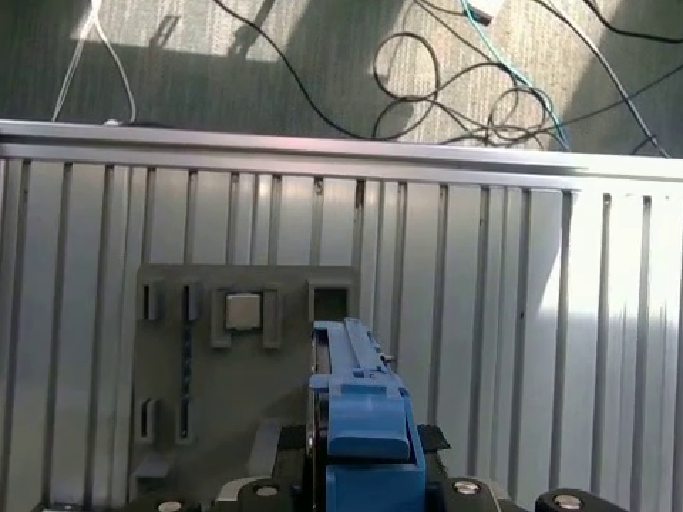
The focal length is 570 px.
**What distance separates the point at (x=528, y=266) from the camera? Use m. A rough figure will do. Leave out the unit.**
0.55

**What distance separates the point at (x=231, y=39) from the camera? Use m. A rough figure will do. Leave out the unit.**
1.37

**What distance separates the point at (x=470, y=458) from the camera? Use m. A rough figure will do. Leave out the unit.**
0.55

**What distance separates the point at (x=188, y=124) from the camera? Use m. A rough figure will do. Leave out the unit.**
1.36

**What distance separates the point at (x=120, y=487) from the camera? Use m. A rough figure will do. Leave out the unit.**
0.53

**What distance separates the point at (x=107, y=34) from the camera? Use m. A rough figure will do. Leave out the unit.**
1.35

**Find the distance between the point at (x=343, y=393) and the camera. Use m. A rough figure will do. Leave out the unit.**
0.14

